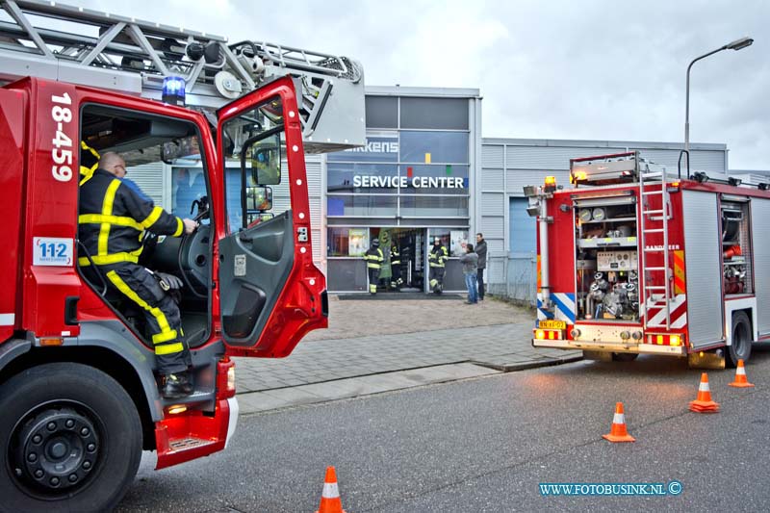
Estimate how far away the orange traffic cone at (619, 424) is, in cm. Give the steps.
Edge pixels: (619, 401), (619, 442)
Actual size ≈ 35.5 cm
Apparent size = 442 − 401 = 41 px
Focal length ≈ 710 px
Distance = focal length × actual size ÷ apparent size = 710 × 35.5 ÷ 41 = 614.8 cm
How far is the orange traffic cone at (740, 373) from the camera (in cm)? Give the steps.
Edge pixels: (741, 359), (741, 387)
Actual size ≈ 35.1 cm
Apparent size = 387 − 359 = 28 px
Distance = focal length × actual size ÷ apparent size = 710 × 35.1 ÷ 28 = 890.0 cm
